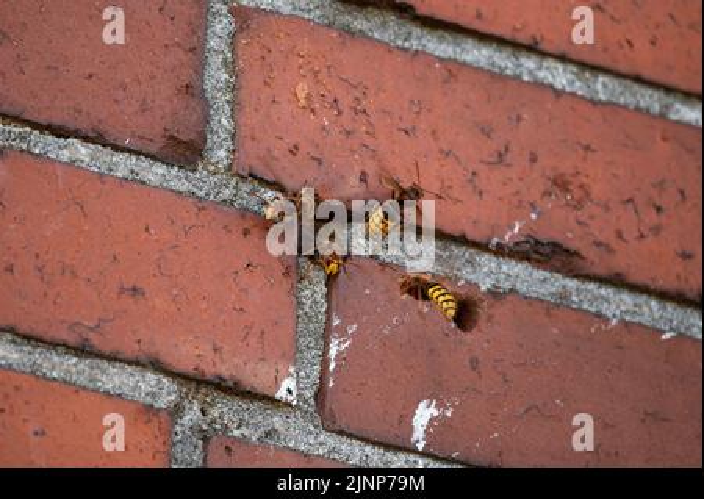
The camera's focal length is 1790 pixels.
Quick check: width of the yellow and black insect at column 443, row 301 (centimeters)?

0.8 centimeters

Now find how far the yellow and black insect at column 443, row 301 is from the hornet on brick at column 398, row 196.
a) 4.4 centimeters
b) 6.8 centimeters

a

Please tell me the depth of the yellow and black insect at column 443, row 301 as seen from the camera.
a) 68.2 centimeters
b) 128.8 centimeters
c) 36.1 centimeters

a

